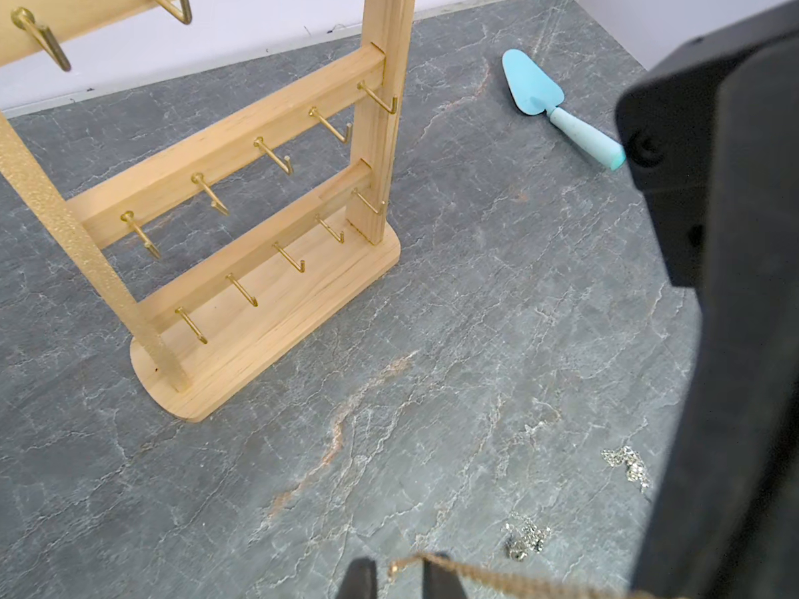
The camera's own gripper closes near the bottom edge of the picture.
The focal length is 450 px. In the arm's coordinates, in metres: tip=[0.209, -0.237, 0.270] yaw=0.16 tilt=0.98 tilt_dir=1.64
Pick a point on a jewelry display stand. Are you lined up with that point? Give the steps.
Jewelry display stand: at (225, 147)
Where the gripper would land if lowered straight down: (344, 592)
Gap right in the picture ≈ -0.081 m
Gap up in the picture ≈ 0.194 m
Picture right, in the arm's axes = (cos(yaw), sin(yaw)) = (cos(0.16), sin(0.16)) = (0.987, 0.159)
Picture up, in the arm's axes = (-sin(yaw), cos(yaw)) = (-0.159, 0.987)
Move = gap right × picture right + gap up × picture up = -0.081 × (0.987, 0.159) + 0.194 × (-0.159, 0.987) = (-0.111, 0.179) m
Target = tip + move = (0.209, -0.237) + (-0.111, 0.179) = (0.098, -0.058) m
Length of the move = √((-0.111)² + 0.179²) = 0.211 m
Lined up (within 0.02 m)? 0.211 ≥ 0.02, so no
